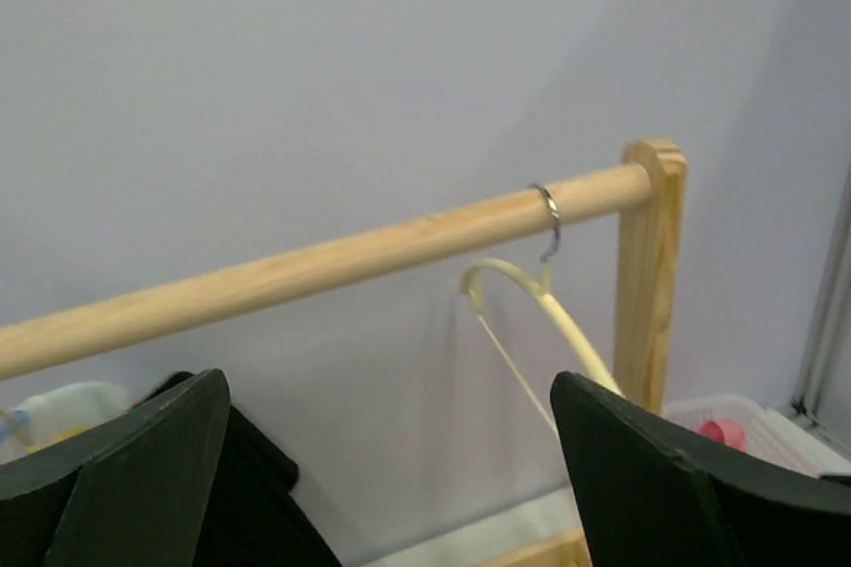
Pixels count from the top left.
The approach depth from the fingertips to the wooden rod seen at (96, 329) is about 10.8 cm.
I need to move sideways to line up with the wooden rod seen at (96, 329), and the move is 16.5 cm to the left.
